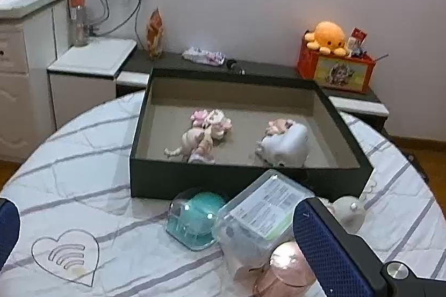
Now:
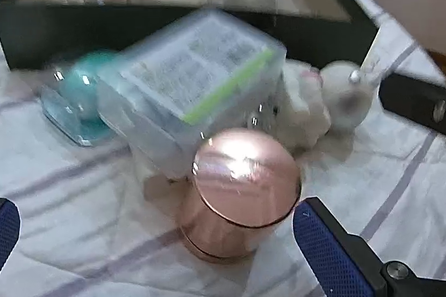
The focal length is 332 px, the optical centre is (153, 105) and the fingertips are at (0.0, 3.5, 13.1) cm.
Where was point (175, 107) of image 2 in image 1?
[260, 232]
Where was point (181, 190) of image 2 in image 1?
[256, 275]
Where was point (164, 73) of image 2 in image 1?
[252, 214]
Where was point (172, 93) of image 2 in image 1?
[258, 224]
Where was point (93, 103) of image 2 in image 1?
[205, 228]
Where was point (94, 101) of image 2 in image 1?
[208, 227]
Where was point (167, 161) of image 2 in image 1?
[252, 260]
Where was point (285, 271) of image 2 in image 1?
out of view
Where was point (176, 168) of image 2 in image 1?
[257, 263]
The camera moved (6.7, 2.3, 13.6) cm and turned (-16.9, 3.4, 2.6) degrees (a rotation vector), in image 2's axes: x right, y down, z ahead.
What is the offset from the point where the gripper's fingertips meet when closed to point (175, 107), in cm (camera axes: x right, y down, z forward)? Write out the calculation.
Match in image 1: (260, 232)
Lens distortion: too large to triangulate
Estimated depth ~ 13.6 cm
Right of the camera = (x - centre x) * depth / focal length = (175 - 153) * 13.6 / 332 = 0.9 cm
Down from the camera = (y - centre y) * depth / focal length = (107 - 105) * 13.6 / 332 = 0.1 cm
From the fingertips = (right, down, depth) - fingertips = (0.9, 0.1, 13.6) - (0.0, 3.5, 13.1) = (0.9, -3.4, 0.5) cm
Between the fingers? no
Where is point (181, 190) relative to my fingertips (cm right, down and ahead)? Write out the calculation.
Match in image 1: (256, 275)
Lens distortion: too large to triangulate
Estimated depth ~ 17.1 cm
Right of the camera = (x - centre x) * depth / focal length = (181 - 153) * 17.1 / 332 = 1.4 cm
Down from the camera = (y - centre y) * depth / focal length = (190 - 105) * 17.1 / 332 = 4.4 cm
From the fingertips = (right, down, depth) - fingertips = (1.4, 4.4, 17.1) - (0.0, 3.5, 13.1) = (1.4, 0.9, 4.0) cm
Between the fingers? no
